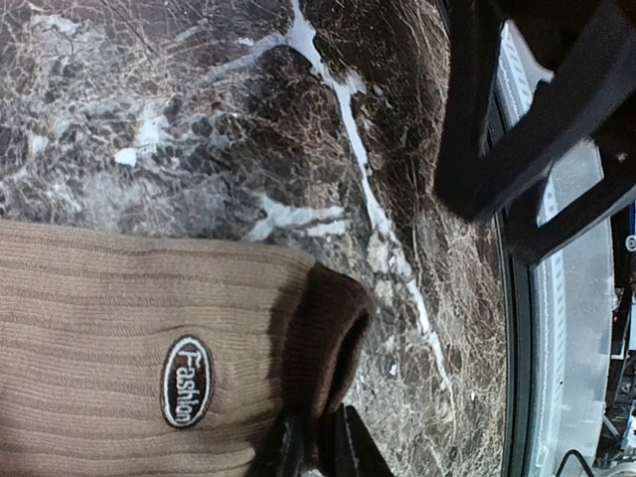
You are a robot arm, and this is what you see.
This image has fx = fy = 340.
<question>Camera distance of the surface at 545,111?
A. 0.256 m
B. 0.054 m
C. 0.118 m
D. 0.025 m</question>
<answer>B. 0.054 m</answer>
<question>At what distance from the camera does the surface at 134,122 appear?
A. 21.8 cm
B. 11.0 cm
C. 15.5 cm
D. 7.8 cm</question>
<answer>D. 7.8 cm</answer>
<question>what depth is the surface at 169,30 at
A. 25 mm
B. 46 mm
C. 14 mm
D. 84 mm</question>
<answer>D. 84 mm</answer>
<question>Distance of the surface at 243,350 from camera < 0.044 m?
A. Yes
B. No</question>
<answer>B. No</answer>
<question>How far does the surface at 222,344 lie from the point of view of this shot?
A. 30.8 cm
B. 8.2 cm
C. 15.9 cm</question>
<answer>B. 8.2 cm</answer>
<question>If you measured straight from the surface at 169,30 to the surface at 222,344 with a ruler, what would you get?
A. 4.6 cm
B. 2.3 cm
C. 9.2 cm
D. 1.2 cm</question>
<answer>C. 9.2 cm</answer>
